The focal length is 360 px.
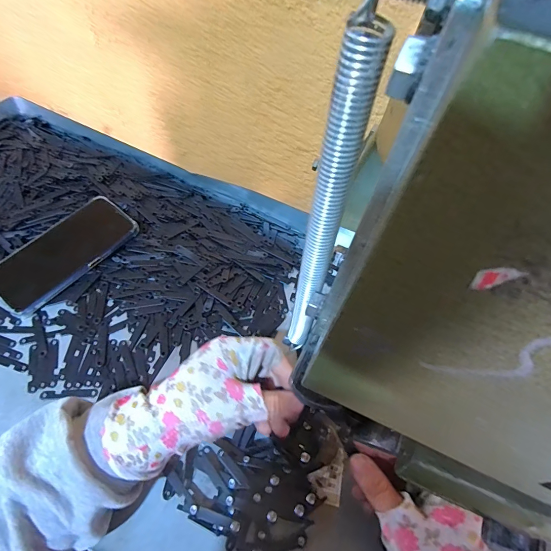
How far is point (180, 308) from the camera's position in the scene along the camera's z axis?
400 mm

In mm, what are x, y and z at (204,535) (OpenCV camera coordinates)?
(-59, 213, 285)

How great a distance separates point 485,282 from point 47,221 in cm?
50.2

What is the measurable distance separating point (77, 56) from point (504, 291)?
1794 mm

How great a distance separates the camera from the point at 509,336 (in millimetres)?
72

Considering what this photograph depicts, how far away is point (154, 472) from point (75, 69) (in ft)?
5.616

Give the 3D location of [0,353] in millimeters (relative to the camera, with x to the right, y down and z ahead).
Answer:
(-283, 80, 355)

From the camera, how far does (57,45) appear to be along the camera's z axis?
4.580ft

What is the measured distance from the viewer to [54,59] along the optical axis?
56.87 inches

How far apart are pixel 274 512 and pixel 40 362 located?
0.268 m

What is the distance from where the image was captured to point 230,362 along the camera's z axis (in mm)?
273

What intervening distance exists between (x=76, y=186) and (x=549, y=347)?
1.751 feet

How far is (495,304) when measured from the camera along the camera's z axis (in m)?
0.068

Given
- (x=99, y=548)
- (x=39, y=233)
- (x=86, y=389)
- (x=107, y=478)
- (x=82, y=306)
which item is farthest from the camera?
(x=39, y=233)

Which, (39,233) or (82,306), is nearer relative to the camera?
(82,306)

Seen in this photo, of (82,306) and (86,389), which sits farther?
(82,306)

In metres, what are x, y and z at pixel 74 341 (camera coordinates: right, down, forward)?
(-0.213, 0.070, 0.367)

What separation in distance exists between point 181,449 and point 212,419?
37 mm

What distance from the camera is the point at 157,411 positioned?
0.250 m

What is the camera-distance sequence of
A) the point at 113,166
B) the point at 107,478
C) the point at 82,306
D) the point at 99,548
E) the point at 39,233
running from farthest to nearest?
the point at 113,166, the point at 39,233, the point at 82,306, the point at 99,548, the point at 107,478

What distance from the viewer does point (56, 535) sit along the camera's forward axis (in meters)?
0.236

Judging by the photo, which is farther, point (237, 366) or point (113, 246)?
point (113, 246)

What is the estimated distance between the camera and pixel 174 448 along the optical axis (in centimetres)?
25.2
